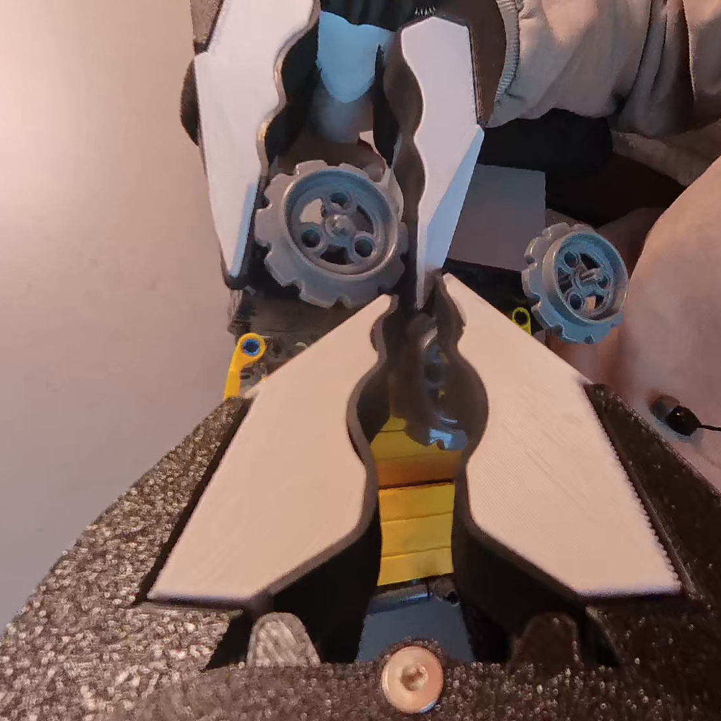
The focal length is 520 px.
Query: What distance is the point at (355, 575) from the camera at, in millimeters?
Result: 73 millimeters
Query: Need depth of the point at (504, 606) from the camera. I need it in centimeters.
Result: 7.1 centimeters
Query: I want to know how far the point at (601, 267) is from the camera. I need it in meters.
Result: 0.153 meters
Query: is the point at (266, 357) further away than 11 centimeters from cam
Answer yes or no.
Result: yes
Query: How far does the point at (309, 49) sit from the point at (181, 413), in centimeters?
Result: 15.3 centimeters
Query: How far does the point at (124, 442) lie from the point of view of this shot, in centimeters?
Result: 22.9 centimeters
